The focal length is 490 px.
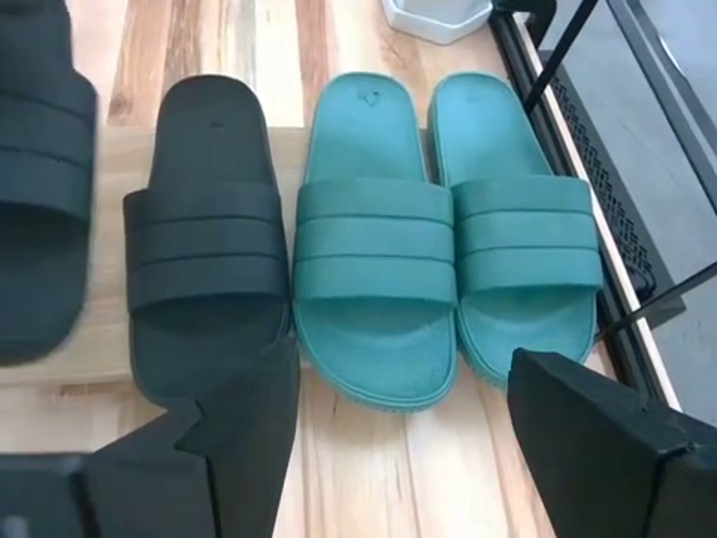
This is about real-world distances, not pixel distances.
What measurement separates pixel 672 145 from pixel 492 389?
1856 mm

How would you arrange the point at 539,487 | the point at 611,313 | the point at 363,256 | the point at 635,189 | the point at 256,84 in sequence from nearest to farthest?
the point at 539,487 → the point at 363,256 → the point at 611,313 → the point at 256,84 → the point at 635,189

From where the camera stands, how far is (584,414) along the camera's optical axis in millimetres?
74

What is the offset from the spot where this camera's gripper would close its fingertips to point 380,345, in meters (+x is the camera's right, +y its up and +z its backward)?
(0.003, -0.028, -0.186)

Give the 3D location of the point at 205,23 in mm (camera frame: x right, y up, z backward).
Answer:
(-161, 259, -509)

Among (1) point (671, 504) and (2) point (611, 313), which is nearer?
(1) point (671, 504)

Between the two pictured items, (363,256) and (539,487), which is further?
(363,256)

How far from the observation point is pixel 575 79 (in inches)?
74.74

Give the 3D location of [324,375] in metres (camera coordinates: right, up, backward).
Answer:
(-0.020, -0.063, -0.285)

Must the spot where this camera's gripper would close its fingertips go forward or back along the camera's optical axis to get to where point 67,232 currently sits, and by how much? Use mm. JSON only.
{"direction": "forward", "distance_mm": 104}

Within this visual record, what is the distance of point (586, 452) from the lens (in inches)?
2.93

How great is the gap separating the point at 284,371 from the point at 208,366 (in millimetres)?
201

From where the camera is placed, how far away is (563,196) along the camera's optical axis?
312mm

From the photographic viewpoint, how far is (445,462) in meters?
0.330

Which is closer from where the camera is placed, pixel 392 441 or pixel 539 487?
pixel 539 487

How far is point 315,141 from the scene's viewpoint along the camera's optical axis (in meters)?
0.359

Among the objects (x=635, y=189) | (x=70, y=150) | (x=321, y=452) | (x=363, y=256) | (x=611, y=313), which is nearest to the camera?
(x=70, y=150)

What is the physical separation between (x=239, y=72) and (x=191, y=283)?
29.4 cm

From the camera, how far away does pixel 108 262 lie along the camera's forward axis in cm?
31.8

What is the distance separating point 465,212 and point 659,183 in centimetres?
171.3

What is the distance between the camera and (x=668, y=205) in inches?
64.60

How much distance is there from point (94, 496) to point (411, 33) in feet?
1.896

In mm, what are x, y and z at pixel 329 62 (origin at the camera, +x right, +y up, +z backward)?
(-30, 214, -503)

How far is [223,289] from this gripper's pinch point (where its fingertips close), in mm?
181

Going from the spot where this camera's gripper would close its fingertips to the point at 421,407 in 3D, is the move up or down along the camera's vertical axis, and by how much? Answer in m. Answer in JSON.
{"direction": "down", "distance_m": 0.059}

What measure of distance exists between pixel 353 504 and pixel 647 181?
5.783 feet

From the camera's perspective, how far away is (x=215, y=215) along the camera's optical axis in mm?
278
